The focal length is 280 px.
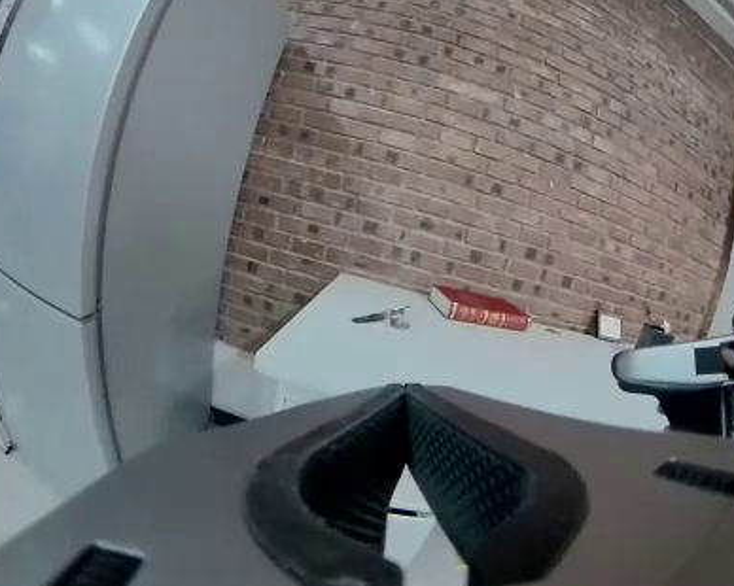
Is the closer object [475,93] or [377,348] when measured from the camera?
[377,348]

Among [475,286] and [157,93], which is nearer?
[157,93]

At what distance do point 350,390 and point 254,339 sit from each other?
2.514ft

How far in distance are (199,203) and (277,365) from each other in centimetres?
50.9

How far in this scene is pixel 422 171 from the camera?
2.676 feet

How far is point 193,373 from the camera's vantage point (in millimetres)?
863

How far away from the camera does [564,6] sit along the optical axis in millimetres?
580

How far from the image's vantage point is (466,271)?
0.890 m

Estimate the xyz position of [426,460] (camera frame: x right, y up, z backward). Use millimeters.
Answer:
(20, -62, -98)

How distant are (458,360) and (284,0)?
49.11 inches

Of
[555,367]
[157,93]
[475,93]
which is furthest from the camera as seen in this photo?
[475,93]

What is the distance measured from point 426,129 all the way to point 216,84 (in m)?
0.602

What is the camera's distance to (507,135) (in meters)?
0.757

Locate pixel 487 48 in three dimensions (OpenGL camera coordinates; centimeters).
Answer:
(38.5, 80.4, -67.8)

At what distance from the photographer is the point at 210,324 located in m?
0.911

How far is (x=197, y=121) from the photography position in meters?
0.505

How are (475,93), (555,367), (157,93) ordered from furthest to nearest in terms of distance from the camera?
(475,93) → (555,367) → (157,93)

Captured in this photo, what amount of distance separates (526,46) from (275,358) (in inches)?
45.91

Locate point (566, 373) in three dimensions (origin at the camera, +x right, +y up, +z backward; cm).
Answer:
(42.6, -19.0, -53.5)

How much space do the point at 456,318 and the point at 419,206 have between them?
0.369 m

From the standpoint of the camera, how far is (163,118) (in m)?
0.407

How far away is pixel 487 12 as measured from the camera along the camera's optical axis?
2.085 ft
